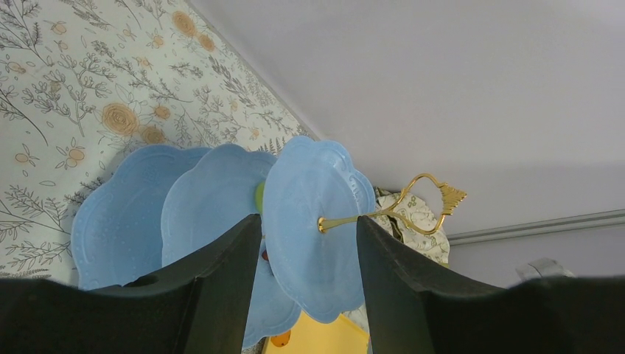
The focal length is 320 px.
How far ahead of the fingertips, along the gripper's axis, is the top plate @ x=315, y=184, in centimetres?
About 9.7 centimeters.
For alignment with the top plate @ x=315, y=184, what lateral step should the arm take, in centimetres?
Right 0.4 centimeters.
